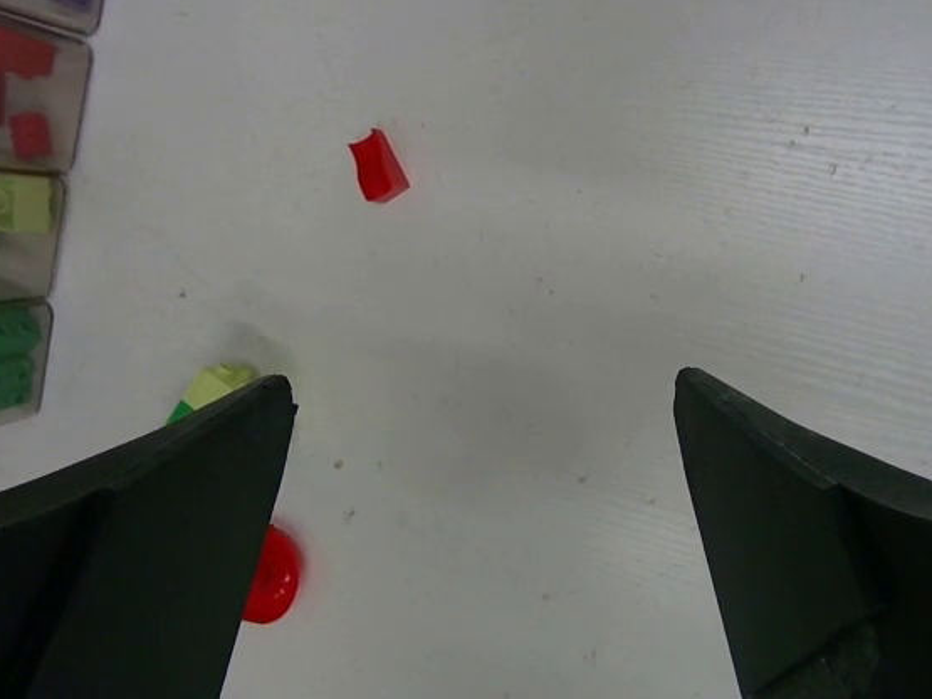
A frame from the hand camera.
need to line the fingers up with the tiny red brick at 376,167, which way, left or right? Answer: left
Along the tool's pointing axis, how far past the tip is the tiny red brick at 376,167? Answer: 6.5 in
